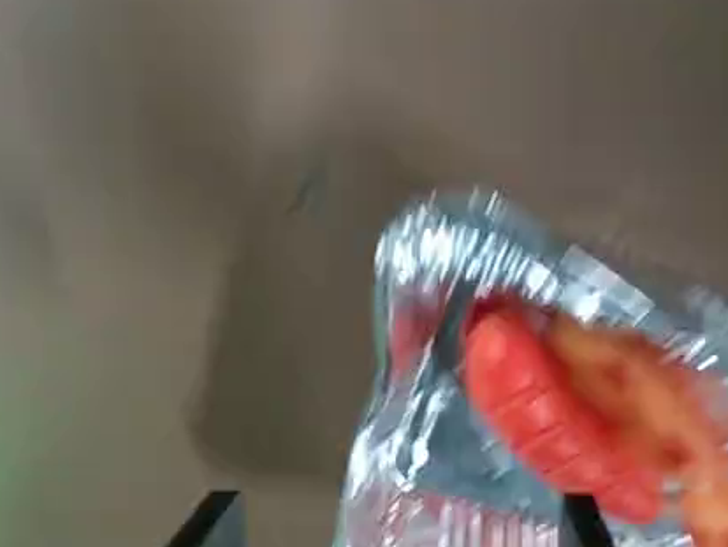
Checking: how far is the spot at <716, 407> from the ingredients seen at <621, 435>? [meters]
0.030 meters
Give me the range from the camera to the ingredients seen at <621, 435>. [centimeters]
20.5 centimeters
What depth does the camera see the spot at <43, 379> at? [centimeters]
25.9 centimeters
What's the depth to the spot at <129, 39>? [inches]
7.5 inches
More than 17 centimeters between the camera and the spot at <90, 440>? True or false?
True
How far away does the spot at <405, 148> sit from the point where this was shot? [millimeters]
195 millimeters
